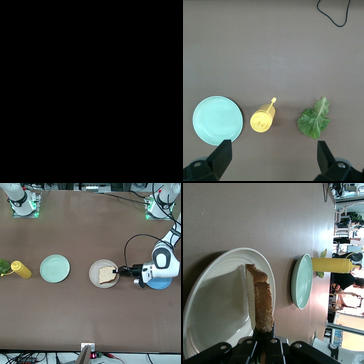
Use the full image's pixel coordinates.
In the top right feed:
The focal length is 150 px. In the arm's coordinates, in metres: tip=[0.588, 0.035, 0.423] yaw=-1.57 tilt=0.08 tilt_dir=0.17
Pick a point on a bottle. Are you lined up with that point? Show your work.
Bottle: at (263, 118)
Where the gripper would land: (283, 102)
Error right in the picture: about -0.056 m
Error up in the picture: about -0.029 m
Picture right, in the arm's axes = (cos(yaw), sin(yaw)) = (cos(-1.57), sin(-1.57)) = (0.001, -1.000)
Picture up, in the arm's axes = (-sin(yaw), cos(yaw)) = (1.000, 0.001)
Move = error right * picture right + error up * picture up = -0.056 * (0.001, -1.000) + (-0.029) * (1.000, 0.001) = (-0.029, 0.056) m
Target = tip + move = (0.588, 0.035) + (-0.029, 0.056) = (0.559, 0.091) m
Length of the move = sqrt((-0.029)^2 + 0.056^2) = 0.063 m
Lined up (within 0.02 m)? 0.063 >= 0.02, so no
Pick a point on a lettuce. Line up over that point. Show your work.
Lettuce: at (314, 121)
Where the gripper would land: (283, 102)
Error right in the picture: about 0.122 m
Error up in the picture: about -0.077 m
Picture right, in the arm's axes = (cos(yaw), sin(yaw)) = (cos(-1.57), sin(-1.57)) = (0.001, -1.000)
Picture up, in the arm's axes = (-sin(yaw), cos(yaw)) = (1.000, 0.001)
Move = error right * picture right + error up * picture up = 0.122 * (0.001, -1.000) + (-0.077) * (1.000, 0.001) = (-0.077, -0.122) m
Target = tip + move = (0.588, 0.035) + (-0.077, -0.122) = (0.511, -0.087) m
Length of the move = sqrt((-0.077)^2 + (-0.122)^2) = 0.144 m
Already lined up (within 0.02 m)? 0.144 >= 0.02, so no
